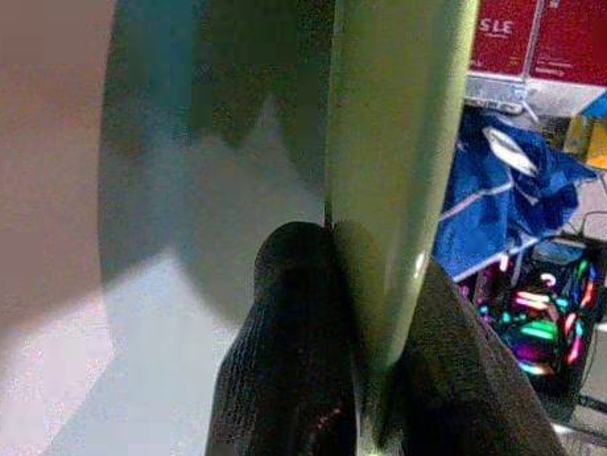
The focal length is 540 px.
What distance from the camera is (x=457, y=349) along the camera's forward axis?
0.064 m

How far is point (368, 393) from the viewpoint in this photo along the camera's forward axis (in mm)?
71

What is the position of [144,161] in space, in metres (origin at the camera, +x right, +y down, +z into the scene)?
(-0.031, -0.013, 0.102)

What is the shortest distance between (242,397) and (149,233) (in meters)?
0.055

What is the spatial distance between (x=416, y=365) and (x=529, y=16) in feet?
2.500

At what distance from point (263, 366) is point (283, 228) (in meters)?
0.036

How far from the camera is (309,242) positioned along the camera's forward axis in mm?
85

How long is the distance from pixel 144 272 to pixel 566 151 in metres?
0.848

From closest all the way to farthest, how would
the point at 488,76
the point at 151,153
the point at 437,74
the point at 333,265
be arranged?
the point at 437,74, the point at 333,265, the point at 151,153, the point at 488,76

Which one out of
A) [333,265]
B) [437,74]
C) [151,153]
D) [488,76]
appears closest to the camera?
[437,74]

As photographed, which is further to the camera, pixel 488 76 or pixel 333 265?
pixel 488 76

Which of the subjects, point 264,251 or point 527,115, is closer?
point 264,251

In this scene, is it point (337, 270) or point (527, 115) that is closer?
point (337, 270)

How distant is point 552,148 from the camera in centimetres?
78.2

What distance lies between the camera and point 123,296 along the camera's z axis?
106 millimetres

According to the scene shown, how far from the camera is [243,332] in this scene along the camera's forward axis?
69 mm

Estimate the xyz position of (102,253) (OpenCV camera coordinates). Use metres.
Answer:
(-0.038, 0.005, 0.100)

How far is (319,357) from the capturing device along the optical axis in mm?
63

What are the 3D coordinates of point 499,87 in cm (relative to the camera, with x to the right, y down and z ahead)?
(27.5, -19.7, 73.8)

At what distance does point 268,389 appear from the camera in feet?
0.200

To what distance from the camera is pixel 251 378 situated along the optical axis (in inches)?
2.46

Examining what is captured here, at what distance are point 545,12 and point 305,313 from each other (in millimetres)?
769

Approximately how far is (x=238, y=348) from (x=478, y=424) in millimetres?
29
